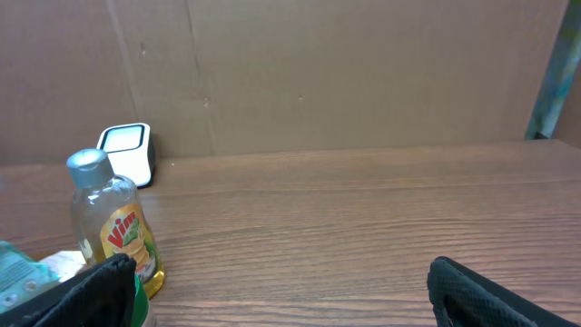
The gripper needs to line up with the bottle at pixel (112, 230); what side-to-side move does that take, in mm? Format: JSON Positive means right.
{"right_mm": -159}
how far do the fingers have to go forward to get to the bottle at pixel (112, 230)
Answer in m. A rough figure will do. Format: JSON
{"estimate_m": 0.14}
